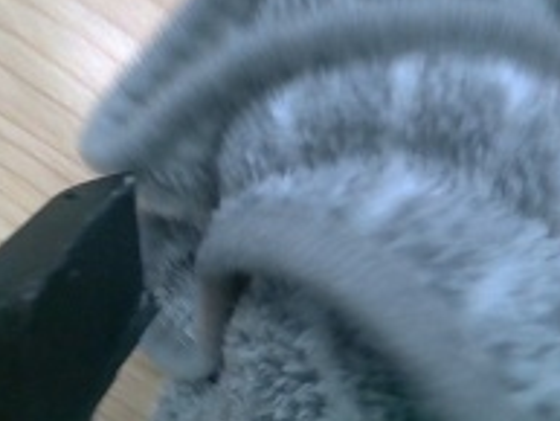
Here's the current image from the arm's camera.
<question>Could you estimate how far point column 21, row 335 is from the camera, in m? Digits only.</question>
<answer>0.065</answer>
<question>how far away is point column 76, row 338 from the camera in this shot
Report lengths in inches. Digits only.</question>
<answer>3.0</answer>
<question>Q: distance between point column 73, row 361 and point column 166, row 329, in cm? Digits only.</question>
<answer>4.1</answer>
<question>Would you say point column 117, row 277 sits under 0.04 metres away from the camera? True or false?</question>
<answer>false</answer>
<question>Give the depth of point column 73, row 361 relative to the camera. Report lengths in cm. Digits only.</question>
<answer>7.6</answer>
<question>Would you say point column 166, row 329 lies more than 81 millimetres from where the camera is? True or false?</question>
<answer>true</answer>
